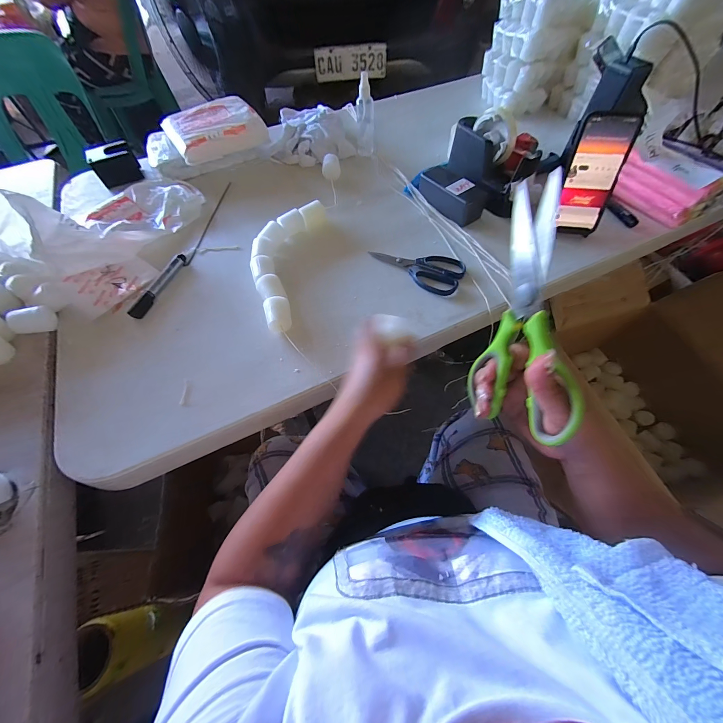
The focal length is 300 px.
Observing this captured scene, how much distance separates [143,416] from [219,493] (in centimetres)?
67.1

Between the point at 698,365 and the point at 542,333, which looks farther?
the point at 698,365

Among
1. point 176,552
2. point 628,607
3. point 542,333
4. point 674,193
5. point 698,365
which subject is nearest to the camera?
point 628,607

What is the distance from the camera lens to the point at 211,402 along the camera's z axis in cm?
40.8

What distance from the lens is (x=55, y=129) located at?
121.4 centimetres

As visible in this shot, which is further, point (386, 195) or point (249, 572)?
point (386, 195)

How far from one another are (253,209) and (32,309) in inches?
15.60

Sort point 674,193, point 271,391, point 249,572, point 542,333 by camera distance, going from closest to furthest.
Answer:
1. point 542,333
2. point 249,572
3. point 271,391
4. point 674,193

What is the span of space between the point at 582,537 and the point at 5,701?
1.691ft

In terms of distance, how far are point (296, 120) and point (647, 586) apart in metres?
1.01

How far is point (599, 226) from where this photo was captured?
1.763 feet

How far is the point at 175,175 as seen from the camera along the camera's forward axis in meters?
0.68

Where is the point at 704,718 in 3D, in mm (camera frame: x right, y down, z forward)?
(143, 149, 127)

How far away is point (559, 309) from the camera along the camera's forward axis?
2.099ft

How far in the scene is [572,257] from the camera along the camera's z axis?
56.1 cm

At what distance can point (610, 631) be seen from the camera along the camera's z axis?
0.16m

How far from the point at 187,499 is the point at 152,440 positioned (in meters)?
0.54

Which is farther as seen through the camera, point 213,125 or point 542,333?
point 213,125

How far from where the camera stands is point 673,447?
27.14 inches

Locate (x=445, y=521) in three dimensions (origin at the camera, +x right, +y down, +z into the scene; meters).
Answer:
(0.086, 0.164, 0.313)

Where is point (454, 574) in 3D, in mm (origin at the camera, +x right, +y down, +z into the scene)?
(75, 171, 245)

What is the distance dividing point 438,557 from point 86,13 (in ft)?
9.64

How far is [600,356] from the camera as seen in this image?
812 mm
